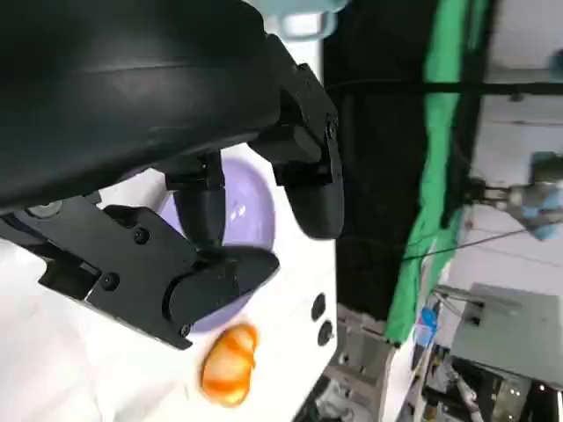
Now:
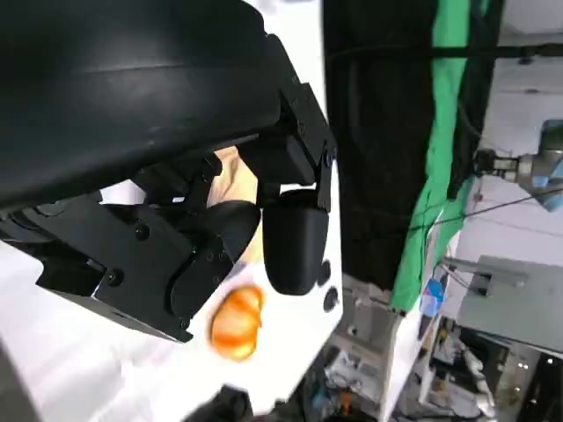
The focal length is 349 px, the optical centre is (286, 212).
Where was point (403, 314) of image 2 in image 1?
[397, 345]
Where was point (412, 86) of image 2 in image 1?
[405, 119]
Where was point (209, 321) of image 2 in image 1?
[200, 367]
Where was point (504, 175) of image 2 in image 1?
[495, 204]
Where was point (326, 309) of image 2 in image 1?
[320, 344]
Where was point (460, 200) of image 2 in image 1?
[452, 229]
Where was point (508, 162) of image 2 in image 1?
[500, 192]
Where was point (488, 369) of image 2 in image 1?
[482, 400]
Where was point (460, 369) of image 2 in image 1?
[453, 399]
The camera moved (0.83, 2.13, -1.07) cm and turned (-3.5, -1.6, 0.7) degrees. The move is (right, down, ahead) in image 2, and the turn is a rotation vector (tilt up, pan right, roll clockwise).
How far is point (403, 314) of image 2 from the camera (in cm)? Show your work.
Match in image 1: (397, 345)
Lens distortion: small
With the camera's turn undone = (397, 345) rotated by (3.5, 1.6, -0.7) degrees = (407, 321)
Parallax in y = 321 − 314 = 7 px, too small to triangulate
Estimated depth ≈ 110.1 cm
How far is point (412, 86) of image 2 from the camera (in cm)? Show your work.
Match in image 1: (405, 119)
Lens distortion: small
With the camera's turn undone = (405, 119) rotated by (3.5, 1.6, -0.7) degrees = (417, 93)
Parallax in y = 93 − 86 = 7 px, too small to triangulate
Estimated depth ≈ 82.5 cm
